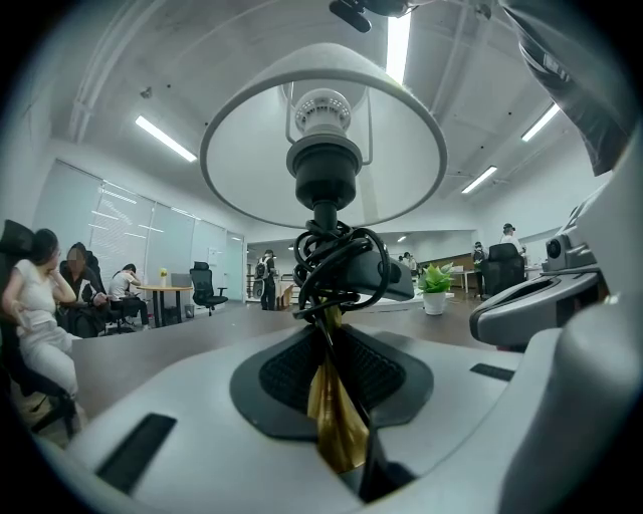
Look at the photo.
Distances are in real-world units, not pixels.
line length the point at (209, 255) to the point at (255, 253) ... 243 cm.
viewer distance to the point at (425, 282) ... 57 cm.
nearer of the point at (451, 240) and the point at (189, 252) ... The point at (189, 252).
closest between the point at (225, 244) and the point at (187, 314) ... The point at (187, 314).
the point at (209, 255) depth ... 329 cm.
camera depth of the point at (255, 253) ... 571 cm.
